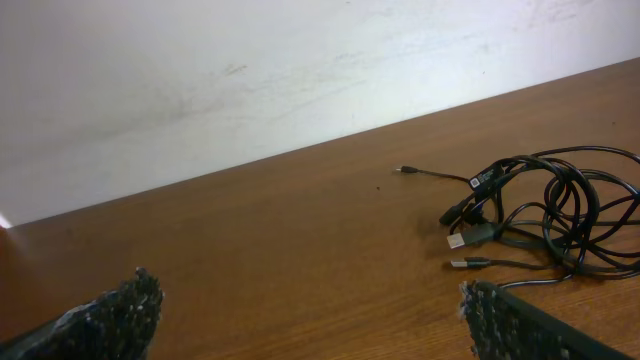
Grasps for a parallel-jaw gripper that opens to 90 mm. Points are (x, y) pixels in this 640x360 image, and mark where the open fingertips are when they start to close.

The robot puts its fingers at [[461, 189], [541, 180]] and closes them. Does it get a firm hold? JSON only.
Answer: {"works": true}

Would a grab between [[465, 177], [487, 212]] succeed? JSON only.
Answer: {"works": true}

